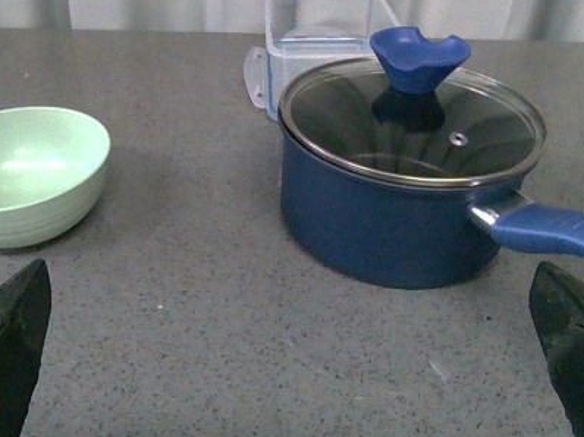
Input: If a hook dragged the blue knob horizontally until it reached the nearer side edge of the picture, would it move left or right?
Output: right
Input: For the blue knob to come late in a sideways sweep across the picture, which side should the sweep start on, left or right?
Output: left
